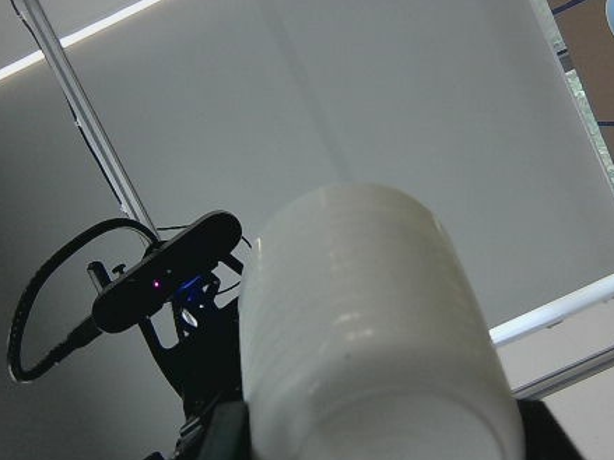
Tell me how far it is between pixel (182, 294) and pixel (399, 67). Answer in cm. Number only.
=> 202.9
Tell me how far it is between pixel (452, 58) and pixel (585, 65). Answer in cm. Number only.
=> 106.9
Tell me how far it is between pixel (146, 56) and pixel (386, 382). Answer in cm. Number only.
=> 230.6
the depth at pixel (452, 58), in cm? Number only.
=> 222.0
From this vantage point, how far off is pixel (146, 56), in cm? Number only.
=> 226.7
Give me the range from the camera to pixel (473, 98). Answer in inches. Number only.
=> 88.3
